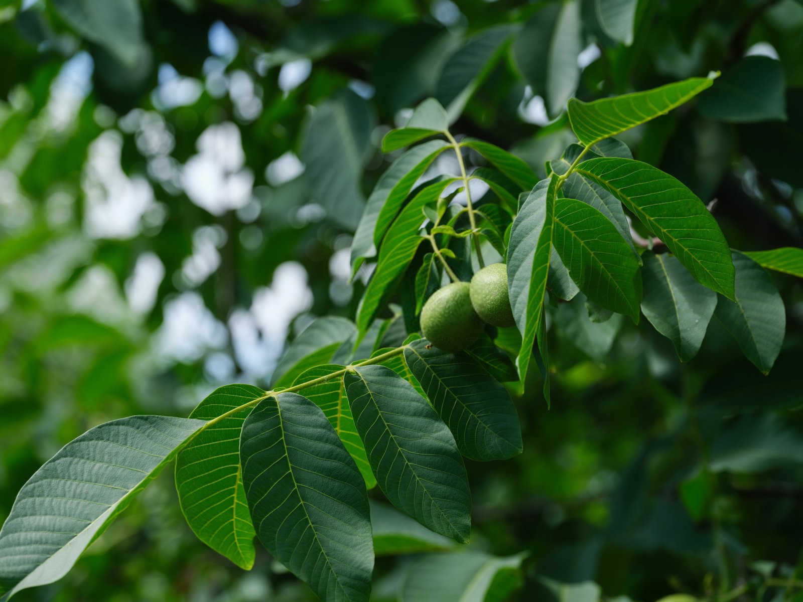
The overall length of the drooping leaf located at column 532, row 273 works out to 5 inches.
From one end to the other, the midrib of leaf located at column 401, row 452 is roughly 5 inches.
